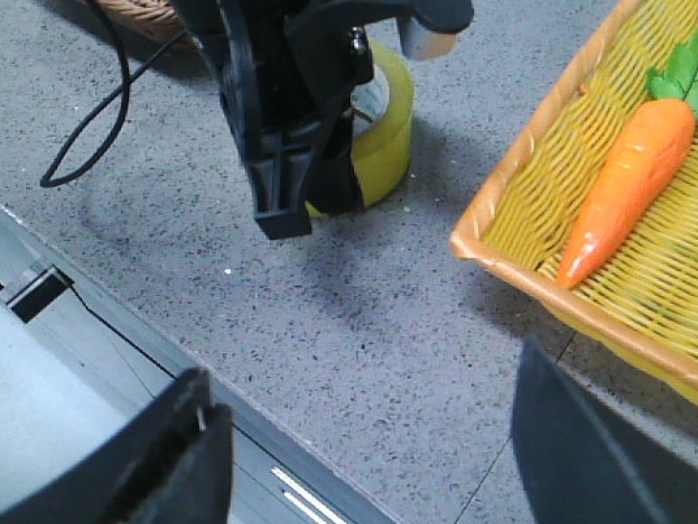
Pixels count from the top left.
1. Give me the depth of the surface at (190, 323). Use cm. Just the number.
35.4
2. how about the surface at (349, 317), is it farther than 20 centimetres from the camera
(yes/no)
yes
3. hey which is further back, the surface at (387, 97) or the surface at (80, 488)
surface at (387, 97)
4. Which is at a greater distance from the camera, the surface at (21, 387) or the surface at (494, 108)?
surface at (21, 387)
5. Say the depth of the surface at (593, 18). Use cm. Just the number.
48.9
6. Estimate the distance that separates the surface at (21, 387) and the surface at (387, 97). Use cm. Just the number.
114.1
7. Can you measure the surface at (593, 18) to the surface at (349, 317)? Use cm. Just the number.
31.8
